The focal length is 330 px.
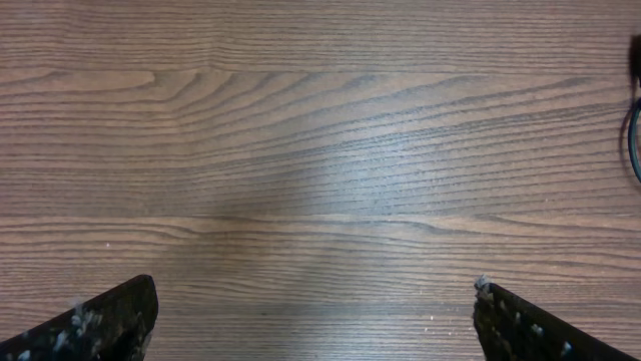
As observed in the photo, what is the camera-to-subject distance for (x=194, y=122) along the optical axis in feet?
0.91

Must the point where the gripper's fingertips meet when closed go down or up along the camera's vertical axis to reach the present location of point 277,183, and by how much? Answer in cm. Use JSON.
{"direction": "up", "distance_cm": 3.2}

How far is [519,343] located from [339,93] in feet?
0.77

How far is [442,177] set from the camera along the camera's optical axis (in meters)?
0.28

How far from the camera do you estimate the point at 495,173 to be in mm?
278

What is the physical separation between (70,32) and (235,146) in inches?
7.02

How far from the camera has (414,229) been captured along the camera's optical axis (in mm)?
274

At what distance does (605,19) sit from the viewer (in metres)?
0.29

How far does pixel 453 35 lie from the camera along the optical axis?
0.28 meters

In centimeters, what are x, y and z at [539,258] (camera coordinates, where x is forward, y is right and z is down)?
(27.4, 18.5, 6.5)

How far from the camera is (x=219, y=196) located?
274 mm

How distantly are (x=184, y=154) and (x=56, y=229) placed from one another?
124 mm

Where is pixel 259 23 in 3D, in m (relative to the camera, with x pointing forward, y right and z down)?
(0.284, -0.054, -0.138)

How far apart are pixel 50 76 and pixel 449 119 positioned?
347 millimetres

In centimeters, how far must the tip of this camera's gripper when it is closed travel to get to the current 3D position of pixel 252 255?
18.7

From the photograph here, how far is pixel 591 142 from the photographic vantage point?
0.28 m

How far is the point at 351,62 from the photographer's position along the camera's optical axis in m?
0.28

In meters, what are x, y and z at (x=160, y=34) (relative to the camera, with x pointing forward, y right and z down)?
(0.283, -0.141, -0.129)

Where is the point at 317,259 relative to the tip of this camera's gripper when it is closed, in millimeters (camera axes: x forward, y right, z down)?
(177, -2, 31)

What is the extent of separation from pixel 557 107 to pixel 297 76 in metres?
0.23

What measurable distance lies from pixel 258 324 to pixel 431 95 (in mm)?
242

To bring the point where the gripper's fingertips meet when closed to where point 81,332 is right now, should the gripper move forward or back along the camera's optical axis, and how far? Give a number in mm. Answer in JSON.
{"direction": "back", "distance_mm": 30}
